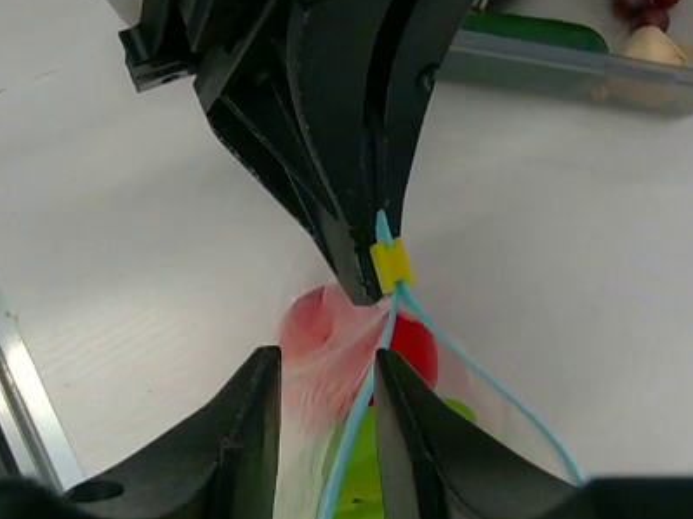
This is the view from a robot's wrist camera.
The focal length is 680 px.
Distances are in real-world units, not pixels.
1. Work out how far the spot at [51, 301] is from the spot at [514, 302].
around 271 mm
2. dist the spot at [47, 77] to the spot at [617, 299]?
around 376 mm
3. Can you measure the spot at [118, 181] to the spot at [4, 379]?
around 131 mm
